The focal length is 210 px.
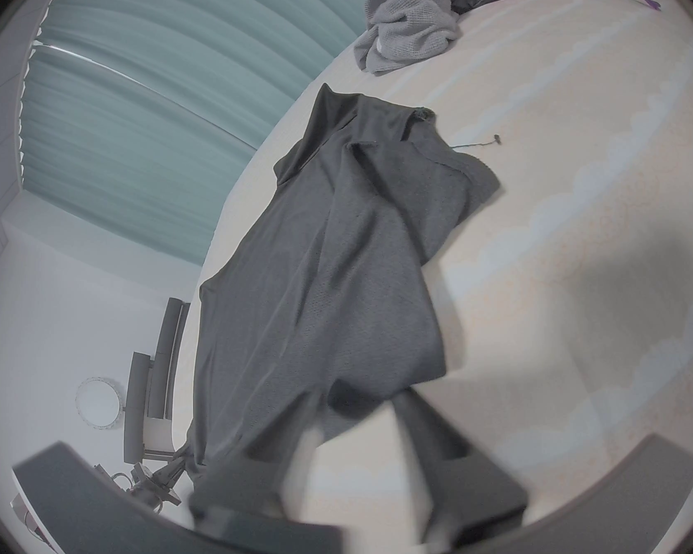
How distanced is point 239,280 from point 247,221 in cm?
18.6

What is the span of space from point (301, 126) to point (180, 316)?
2.304 meters

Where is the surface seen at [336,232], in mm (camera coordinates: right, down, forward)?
(-7, -32, 155)

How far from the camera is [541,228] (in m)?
0.069

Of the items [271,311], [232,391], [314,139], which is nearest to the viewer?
[271,311]

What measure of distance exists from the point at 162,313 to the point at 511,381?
2.807 meters

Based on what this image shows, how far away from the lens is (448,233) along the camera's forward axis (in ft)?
0.324

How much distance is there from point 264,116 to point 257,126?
0.088m

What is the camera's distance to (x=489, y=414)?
63mm

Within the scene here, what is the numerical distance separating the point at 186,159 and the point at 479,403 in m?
1.954

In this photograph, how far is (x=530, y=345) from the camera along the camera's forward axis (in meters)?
0.062

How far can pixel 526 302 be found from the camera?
0.067 metres

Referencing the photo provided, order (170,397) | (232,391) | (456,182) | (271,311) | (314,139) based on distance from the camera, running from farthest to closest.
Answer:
1. (170,397)
2. (314,139)
3. (232,391)
4. (271,311)
5. (456,182)

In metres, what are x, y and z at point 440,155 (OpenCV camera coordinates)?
(0.059, -0.077, 0.117)

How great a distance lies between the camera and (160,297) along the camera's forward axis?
1830 millimetres

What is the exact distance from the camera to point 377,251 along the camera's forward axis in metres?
0.134

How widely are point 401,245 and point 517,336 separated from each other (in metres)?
0.076

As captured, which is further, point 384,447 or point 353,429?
point 353,429

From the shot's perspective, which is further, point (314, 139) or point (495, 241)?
point (314, 139)

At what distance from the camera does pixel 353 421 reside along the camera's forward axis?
11.9 centimetres

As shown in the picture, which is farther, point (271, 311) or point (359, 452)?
point (271, 311)

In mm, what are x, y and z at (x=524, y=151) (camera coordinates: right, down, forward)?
(92, -65, 80)

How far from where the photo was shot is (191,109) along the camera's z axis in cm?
97.7
